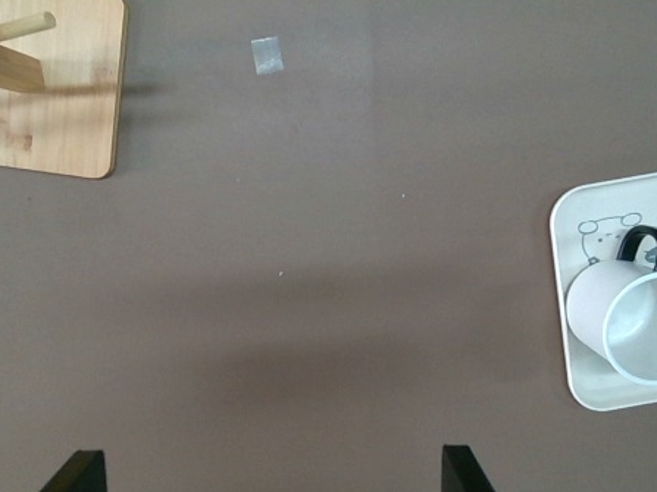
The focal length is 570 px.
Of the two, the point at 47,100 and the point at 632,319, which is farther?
the point at 632,319

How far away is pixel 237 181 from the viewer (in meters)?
0.516

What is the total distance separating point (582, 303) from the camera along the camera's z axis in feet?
1.707

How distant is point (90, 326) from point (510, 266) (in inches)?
15.72

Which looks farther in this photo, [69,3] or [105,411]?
[105,411]

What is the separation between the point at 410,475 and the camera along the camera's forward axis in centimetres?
56.2

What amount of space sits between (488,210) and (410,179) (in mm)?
78

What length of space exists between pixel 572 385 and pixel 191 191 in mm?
405

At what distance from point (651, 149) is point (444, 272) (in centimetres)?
22.0

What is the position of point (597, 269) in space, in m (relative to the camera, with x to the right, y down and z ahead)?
(0.247, 0.022, 0.528)

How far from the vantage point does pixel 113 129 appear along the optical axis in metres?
0.498

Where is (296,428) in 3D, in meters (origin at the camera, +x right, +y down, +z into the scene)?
(-0.031, 0.177, 0.551)

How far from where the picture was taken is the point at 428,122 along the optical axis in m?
0.515

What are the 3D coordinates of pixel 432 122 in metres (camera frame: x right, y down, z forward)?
(0.094, -0.111, 0.516)

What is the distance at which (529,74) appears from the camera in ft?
1.683

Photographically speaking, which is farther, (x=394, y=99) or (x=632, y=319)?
(x=632, y=319)

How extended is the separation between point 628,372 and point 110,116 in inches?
19.94

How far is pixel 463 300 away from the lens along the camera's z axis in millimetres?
540

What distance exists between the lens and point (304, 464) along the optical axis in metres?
0.557

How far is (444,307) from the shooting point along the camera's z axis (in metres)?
0.540

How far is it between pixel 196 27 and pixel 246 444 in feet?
1.286
